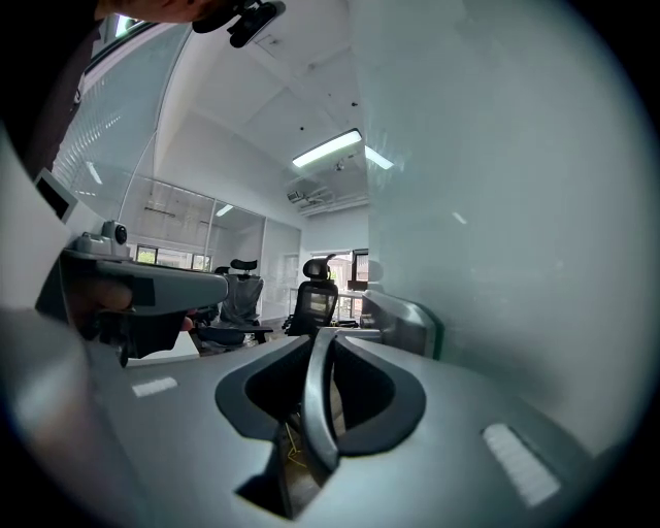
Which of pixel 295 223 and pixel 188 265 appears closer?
pixel 188 265

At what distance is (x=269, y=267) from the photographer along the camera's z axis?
11.939 ft

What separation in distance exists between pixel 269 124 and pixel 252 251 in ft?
8.63

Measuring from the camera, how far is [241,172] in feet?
9.43

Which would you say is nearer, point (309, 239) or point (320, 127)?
point (320, 127)

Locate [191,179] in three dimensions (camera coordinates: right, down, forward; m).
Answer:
(-2.479, -1.475, 2.082)

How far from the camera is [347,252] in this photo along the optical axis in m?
3.92

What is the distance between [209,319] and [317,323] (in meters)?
1.32

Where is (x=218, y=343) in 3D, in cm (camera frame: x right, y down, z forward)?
(-109.3, 82.4, 125.0)

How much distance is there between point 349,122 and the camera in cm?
216.9

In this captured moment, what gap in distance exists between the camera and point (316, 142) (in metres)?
2.75

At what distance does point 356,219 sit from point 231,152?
3.26 meters

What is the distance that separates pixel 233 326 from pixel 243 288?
1.470 ft

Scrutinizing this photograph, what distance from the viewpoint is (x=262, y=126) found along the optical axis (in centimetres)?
229.4

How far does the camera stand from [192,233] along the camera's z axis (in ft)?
7.40

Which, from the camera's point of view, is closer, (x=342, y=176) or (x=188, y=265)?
(x=188, y=265)

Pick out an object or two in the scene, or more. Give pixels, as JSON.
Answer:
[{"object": "grey metal lever", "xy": [314, 405]}]

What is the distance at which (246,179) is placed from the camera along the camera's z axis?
3.00 metres
